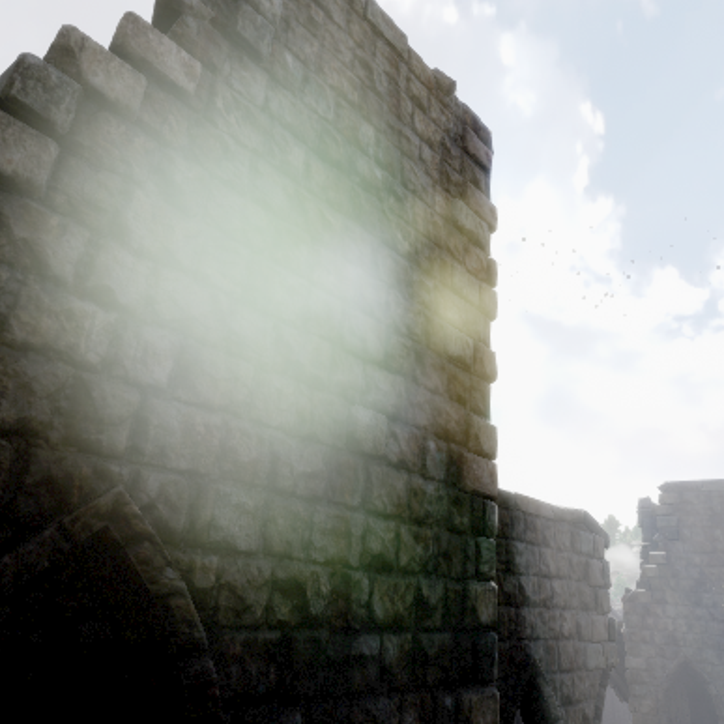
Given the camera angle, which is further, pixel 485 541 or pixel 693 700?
pixel 693 700

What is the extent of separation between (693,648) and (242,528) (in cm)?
2173

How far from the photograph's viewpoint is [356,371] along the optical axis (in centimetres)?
518

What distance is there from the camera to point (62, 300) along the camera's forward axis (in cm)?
347

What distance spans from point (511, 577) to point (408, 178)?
18.7ft

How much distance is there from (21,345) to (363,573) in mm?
2950

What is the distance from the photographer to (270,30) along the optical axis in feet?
16.2

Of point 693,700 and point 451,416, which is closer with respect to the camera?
point 451,416

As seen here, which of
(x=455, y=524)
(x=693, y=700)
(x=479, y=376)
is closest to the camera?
(x=455, y=524)

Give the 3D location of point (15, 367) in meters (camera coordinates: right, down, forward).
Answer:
(-1.76, 0.01, 3.26)

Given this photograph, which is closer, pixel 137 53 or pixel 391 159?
pixel 137 53

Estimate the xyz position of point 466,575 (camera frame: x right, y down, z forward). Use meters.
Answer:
(1.02, 2.00, 5.88)

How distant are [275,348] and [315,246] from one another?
1.04m

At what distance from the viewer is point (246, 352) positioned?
435cm

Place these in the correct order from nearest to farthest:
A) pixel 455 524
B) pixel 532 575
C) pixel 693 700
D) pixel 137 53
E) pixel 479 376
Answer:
pixel 137 53, pixel 455 524, pixel 479 376, pixel 532 575, pixel 693 700

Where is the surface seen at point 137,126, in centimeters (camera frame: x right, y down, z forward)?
(-148, -158, 397)

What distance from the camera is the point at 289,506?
4433 mm

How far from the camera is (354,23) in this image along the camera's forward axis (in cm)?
605

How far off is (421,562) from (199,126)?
401 cm

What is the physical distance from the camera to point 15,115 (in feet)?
11.2

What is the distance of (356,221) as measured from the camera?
5521 mm

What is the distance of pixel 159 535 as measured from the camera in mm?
3704

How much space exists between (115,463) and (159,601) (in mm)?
821
